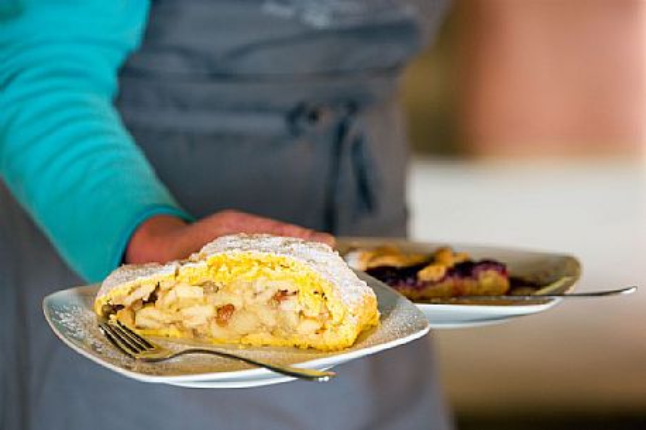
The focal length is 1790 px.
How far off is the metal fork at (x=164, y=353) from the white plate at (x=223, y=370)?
Approximately 2.0 inches
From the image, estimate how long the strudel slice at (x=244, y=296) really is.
Approximately 5.9 inches
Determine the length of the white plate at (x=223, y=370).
Approximately 7.3 inches
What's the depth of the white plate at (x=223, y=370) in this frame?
Approximately 34.9 inches
